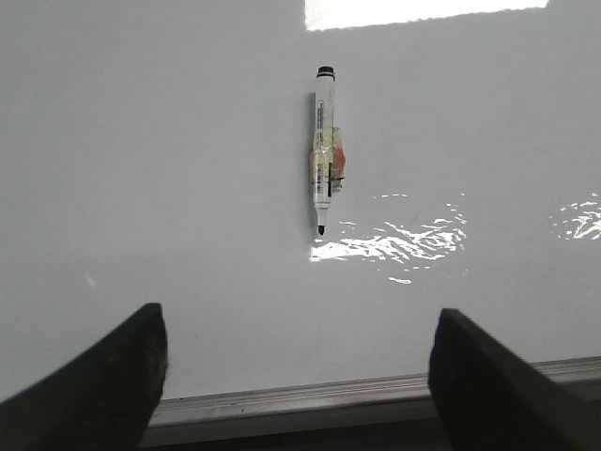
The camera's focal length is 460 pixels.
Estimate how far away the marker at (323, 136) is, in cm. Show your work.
True span ≈ 13.5 cm
Edges: (322, 234), (324, 66)
Span in the image = sqrt((324 - 322)^2 + (234 - 66)^2) = 168 px
Depth = focal length * true span / span in the image = 460 * 13.5 / 168 = 37.0 cm
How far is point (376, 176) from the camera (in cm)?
39.9
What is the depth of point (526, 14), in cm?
41.8
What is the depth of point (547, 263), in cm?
39.8
